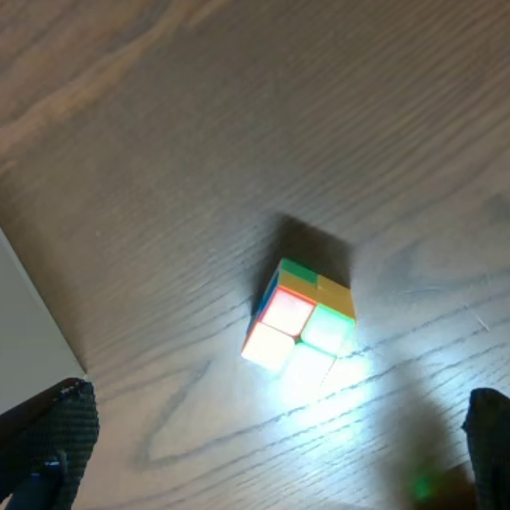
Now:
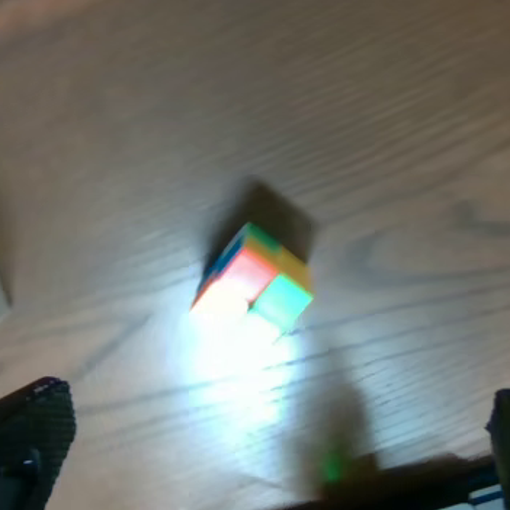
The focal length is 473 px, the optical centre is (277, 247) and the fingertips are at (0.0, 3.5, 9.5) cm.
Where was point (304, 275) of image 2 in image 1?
[347, 299]
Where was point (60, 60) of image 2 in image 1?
[87, 144]
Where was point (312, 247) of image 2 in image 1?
[351, 270]
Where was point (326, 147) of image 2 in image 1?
[344, 171]
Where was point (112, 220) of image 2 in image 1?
[159, 277]
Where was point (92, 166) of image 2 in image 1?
[132, 232]
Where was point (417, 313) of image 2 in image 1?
[475, 314]
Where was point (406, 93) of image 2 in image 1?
[412, 102]
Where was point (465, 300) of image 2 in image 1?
out of view
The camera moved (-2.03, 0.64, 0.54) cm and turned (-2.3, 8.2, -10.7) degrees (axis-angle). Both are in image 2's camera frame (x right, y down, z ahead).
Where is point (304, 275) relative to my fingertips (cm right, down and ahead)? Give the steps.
Same point in image 1: (347, 299)
Lens distortion: small
Corrected for the turn = (347, 299) rotated by (2.3, -8.2, 10.7) degrees = (270, 285)
Shift in x = 270 - 304 = -34 px
Pixels from centre = 270 - 277 = -7 px
Depth = (focal length * move right - pixels from centre * move ahead) / shift = (473 * (-2.03) - (-7) * 0.54) / (-34) = (-960.19 - (-3.78)) / (-34) = -956.41 / (-34) = 28.1 cm
Right of the camera = (x - centre x) * depth / focal length = (304 - 277) * 28.1 / 473 = 1.6 cm
Down from the camera = (y - centre y) * depth / focal length = (275 - 247) * 28.1 / 473 = 1.7 cm
From the fingertips = (right, down, depth) - fingertips = (1.6, 1.7, 28.1) - (0.0, 3.5, 9.5) = (1.6, -1.8, 18.6) cm
Between the fingers? no
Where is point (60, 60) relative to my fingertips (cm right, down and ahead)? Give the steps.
Same point in image 1: (87, 144)
Lens distortion: small
Corrected for the turn = (87, 144) rotated by (2.3, -8.2, 10.7) degrees = (28, 73)
Shift in x = 28 - 60 = -32 px
Pixels from centre = 28 - 277 = -249 px
Depth = (focal length * move right - pixels from centre * move ahead) / shift = (473 * (-2.03) - (-249) * 0.54) / (-32) = (-960.19 - (-134.46)) / (-32) = -825.73 / (-32) = 25.8 cm
Right of the camera: about -12.0 cm
Down from the camera: about -10.3 cm
From the fingertips = (right, down, depth) - fingertips = (-12.0, -10.3, 25.8) - (0.0, 3.5, 9.5) = (-12.0, -13.8, 16.3) cm
Between the fingers? no
